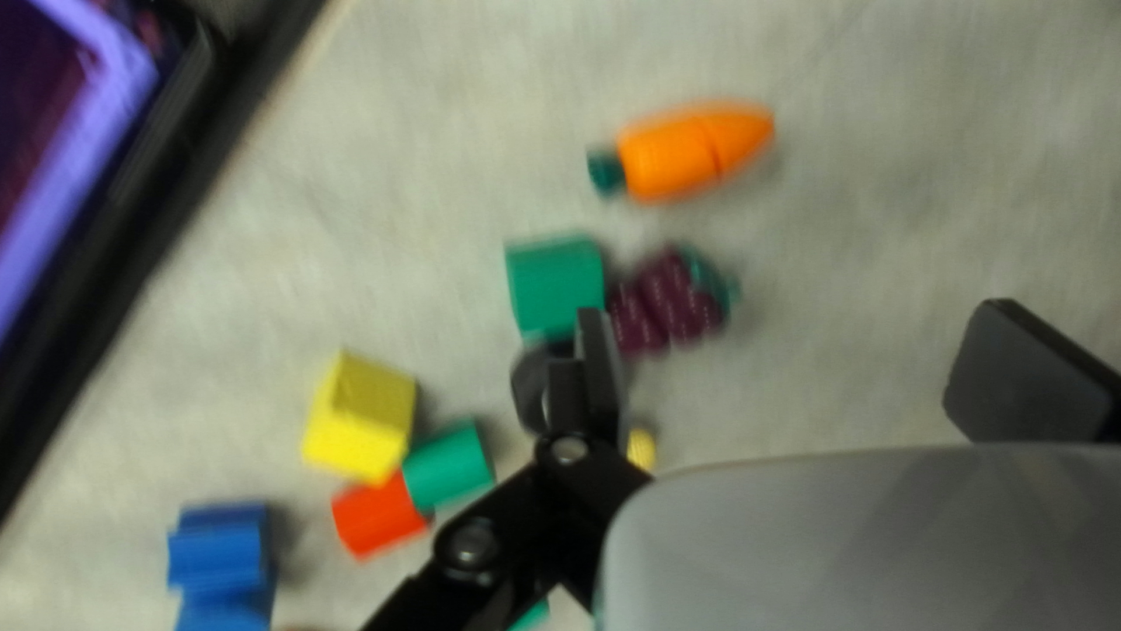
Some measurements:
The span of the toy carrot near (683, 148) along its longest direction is 3 inches.
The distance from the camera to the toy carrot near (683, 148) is 10 inches.
